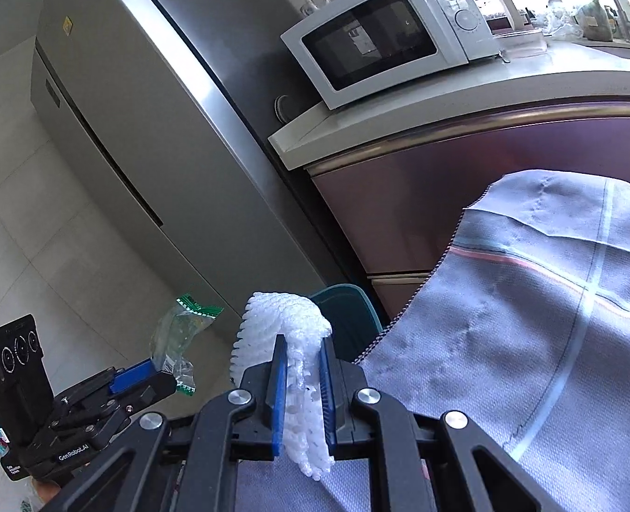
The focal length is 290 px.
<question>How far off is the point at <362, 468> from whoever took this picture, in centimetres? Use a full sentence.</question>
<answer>The z-distance from the camera to the point at <362, 468> is 13.4 cm.</answer>
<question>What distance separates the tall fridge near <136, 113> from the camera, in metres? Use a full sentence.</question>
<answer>The tall fridge near <136, 113> sits 0.524 m from the camera.</answer>
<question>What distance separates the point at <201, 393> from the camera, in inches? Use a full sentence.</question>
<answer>Measured from the camera, the point at <201, 393> is 53.8 in away.</answer>
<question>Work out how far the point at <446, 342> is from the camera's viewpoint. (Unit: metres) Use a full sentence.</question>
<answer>The depth of the point at <446, 342> is 0.171 m.</answer>
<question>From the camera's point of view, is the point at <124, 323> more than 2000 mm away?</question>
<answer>No.</answer>
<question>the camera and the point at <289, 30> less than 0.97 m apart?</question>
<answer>Yes.</answer>
